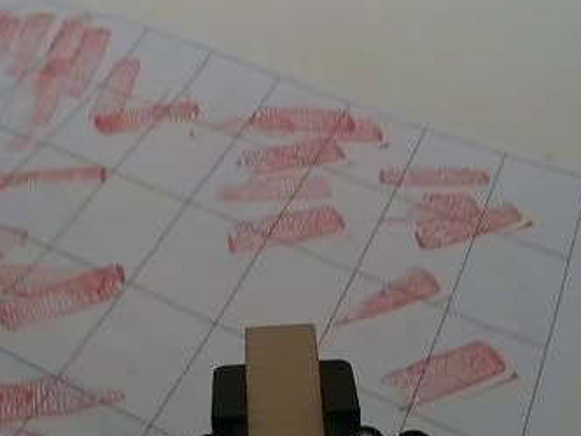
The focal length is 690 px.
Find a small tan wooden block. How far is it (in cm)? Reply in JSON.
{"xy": [284, 365], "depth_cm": 16.2}
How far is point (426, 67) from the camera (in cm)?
30.6
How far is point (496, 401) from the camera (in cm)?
21.8
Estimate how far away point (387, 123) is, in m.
0.288
